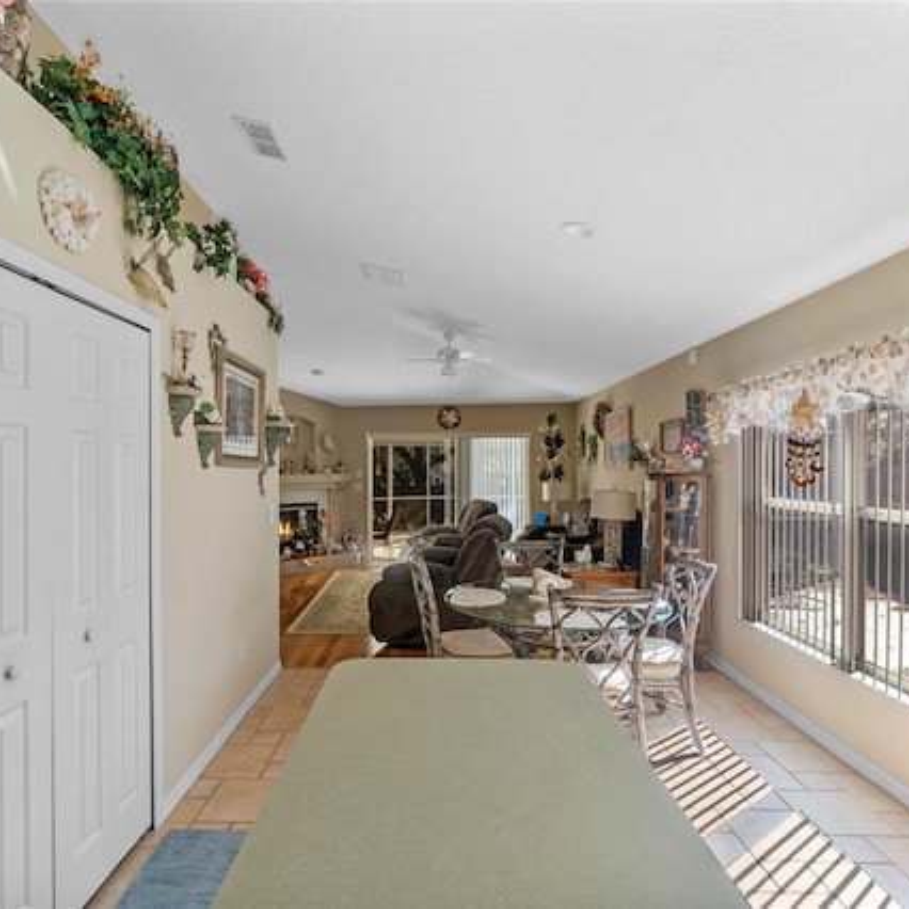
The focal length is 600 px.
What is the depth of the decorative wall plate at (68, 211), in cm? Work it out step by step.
Opposite edges: (68, 174), (68, 252)
Real size ≈ 23.1 cm
Size in the image = 252 - 174 = 78 px
Distance from the camera = focal length × real size / size in the image = 600 × 23.1 / 78 = 177.7 cm
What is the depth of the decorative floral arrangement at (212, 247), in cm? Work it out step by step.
Opposite edges: (220, 217), (220, 277)
Real size ≈ 29.1 cm
Size in the image = 277 - 217 = 60 px
Distance from the camera = focal length × real size / size in the image = 600 × 29.1 / 60 = 291.0 cm
